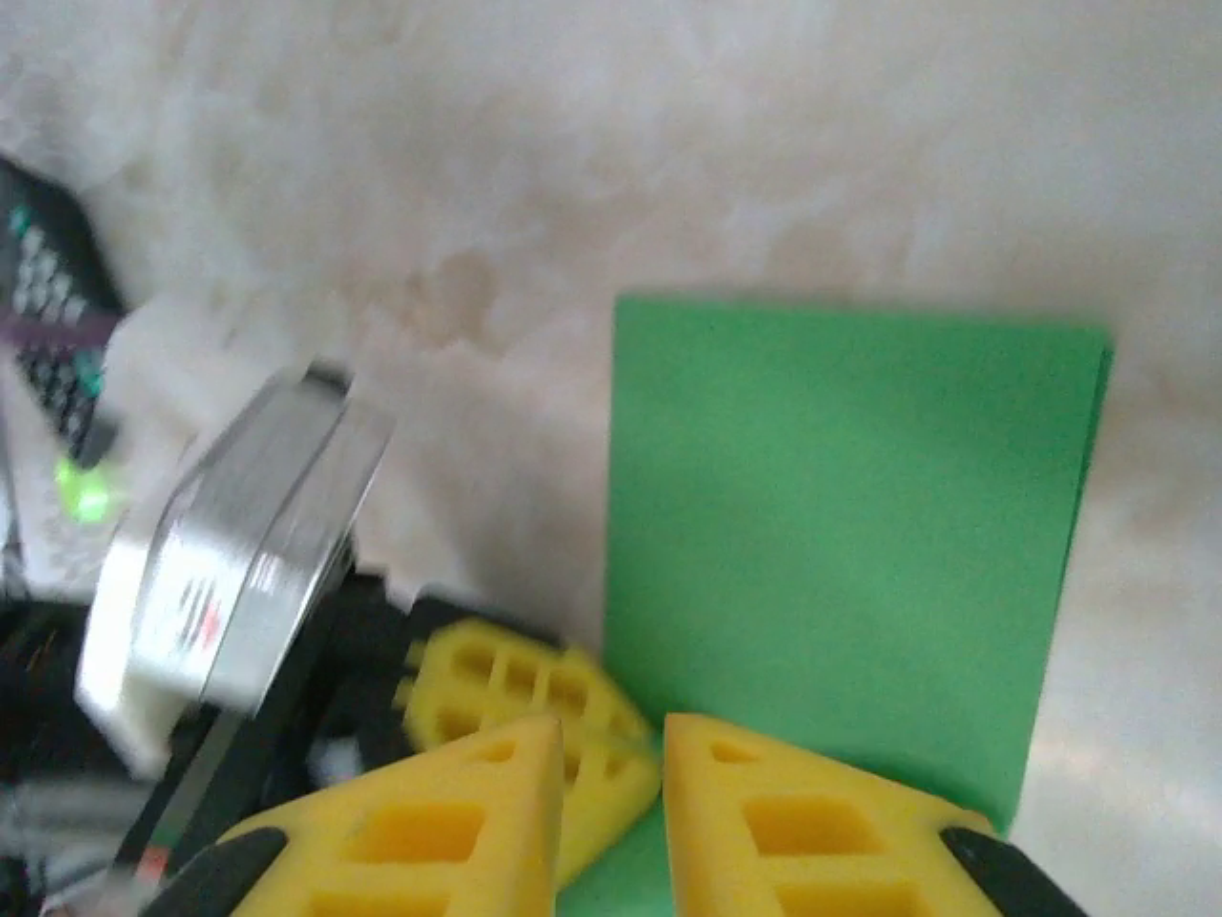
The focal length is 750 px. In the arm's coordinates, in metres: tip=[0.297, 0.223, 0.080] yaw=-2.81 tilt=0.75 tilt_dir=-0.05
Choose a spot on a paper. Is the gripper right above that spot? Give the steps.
Paper: pixel (862, 537)
Where the gripper would land: (855, 590)
Offset right in the picture ~ 0.001 m
Offset up in the picture ~ 0.011 m
Picture right, in the arm's axes = (cos(yaw), sin(yaw)) = (cos(-2.81), sin(-2.81)) = (-0.946, -0.326)
Picture up, in the arm's axes = (-sin(yaw), cos(yaw)) = (0.326, -0.946)
Move = offset right * picture right + offset up * picture up = 0.001 * (-0.946, -0.326) + 0.011 * (0.326, -0.946) = (0.003, -0.011) m
Target = tip + move = (0.297, 0.223) + (0.003, -0.011) = (0.300, 0.212) m
Distance to move = sqrt(0.003**2 + (-0.011)**2) = 0.011 m
Lined up (within 0.02 m)? 0.011 < 0.02, so yes
